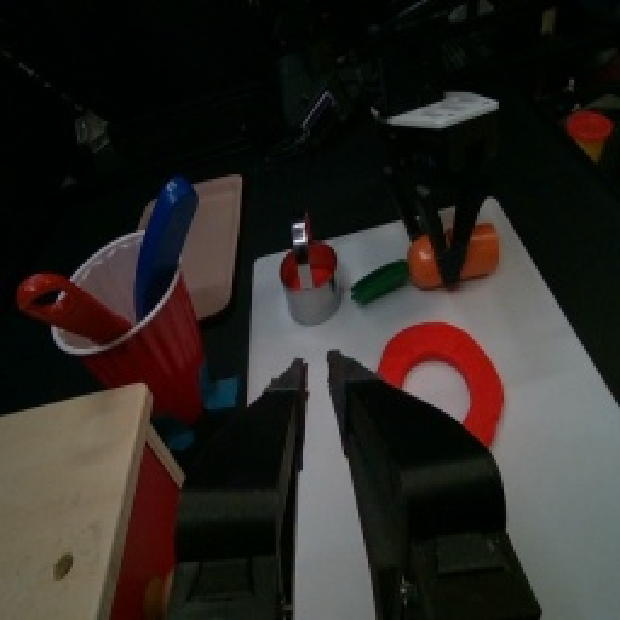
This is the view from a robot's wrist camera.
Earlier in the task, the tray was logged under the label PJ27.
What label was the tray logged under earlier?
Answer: It was PJ27.
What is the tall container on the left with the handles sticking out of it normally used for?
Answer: It is a cup, normally used for holding drinks.
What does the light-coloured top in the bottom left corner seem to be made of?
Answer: It seems to be made of wood.
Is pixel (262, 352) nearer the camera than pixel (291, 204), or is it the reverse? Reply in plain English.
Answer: Of the two, pixel (262, 352) and pixel (291, 204), the one nearest the camera is pixel (262, 352).
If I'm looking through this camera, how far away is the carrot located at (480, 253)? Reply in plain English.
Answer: Seen from the camera, the carrot located at (480, 253) lies at a depth of 32.1 cm.
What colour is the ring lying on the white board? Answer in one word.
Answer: Red
